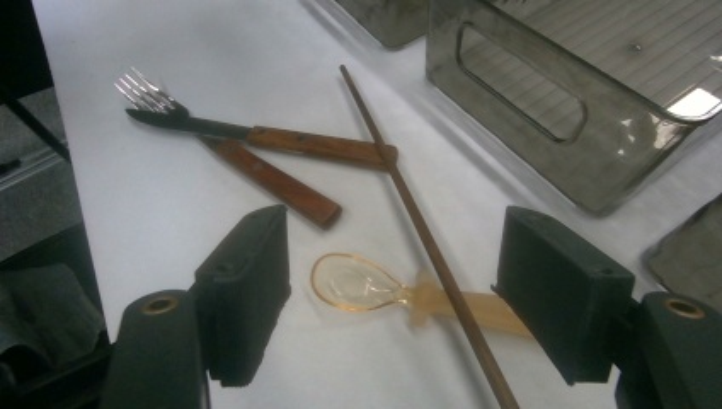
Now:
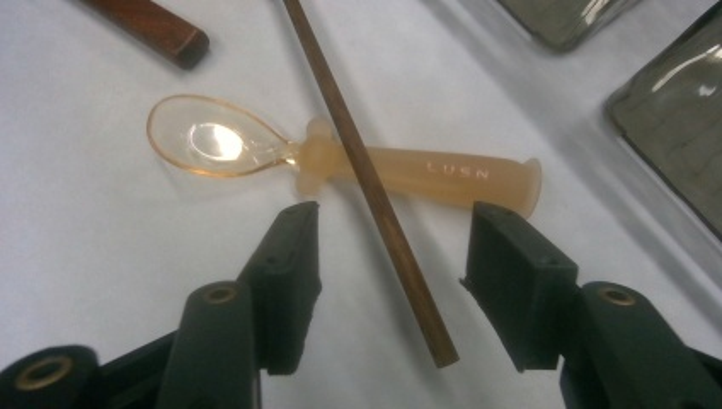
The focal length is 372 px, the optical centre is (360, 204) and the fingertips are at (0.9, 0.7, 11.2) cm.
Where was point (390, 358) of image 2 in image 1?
out of view
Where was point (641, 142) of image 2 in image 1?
[676, 288]
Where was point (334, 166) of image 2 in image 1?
[437, 305]
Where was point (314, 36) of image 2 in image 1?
[417, 207]
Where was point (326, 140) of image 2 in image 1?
[431, 286]
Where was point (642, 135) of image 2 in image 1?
[677, 282]
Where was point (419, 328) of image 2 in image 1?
out of view
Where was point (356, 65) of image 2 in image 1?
[447, 227]
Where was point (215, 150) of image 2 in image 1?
[351, 291]
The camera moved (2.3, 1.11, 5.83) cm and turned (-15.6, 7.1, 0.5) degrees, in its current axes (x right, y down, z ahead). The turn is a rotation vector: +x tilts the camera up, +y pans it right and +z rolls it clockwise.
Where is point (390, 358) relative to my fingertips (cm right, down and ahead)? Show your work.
In image 1: out of view, so can't triangulate
Estimated depth ≈ 11.9 cm
Right of the camera = (x - centre x) × depth / focal length = (390 - 360) × 11.9 / 372 = 1.0 cm
Down from the camera = (y - centre y) × depth / focal length = (358 - 204) × 11.9 / 372 = 4.9 cm
From the fingertips = (right, down, depth) - fingertips = (1.0, 4.9, 11.9) - (0.9, 0.7, 11.2) = (0.1, 4.2, 0.7) cm
If I closed now, would that point be between the fingertips? no
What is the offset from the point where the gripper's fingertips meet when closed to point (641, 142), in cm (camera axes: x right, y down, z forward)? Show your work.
In image 1: (676, 288)
Lens distortion: small
Corrected for the turn = (676, 288) rotated by (15.6, -7.1, -0.5) degrees = (599, 180)
Shift in x = 599 - 641 = -42 px
Pixels from centre = 599 - 360 = 239 px
Depth = (focal length × move right - pixels from centre × move ahead) / shift = (372 × 2.3 - 239 × 5.83) / (-42) = (855.6 - 1393.37) / (-42) = -537.77 / (-42) = 12.8 cm
Right of the camera = (x - centre x) × depth / focal length = (641 - 360) × 12.8 / 372 = 9.7 cm
Down from the camera = (y - centre y) × depth / focal length = (142 - 204) × 12.8 / 372 = -2.1 cm
From the fingertips = (right, down, depth) - fingertips = (9.7, -2.1, 12.8) - (0.9, 0.7, 11.2) = (8.8, -2.8, 1.6) cm
If I closed now, would that point be between the fingertips? no
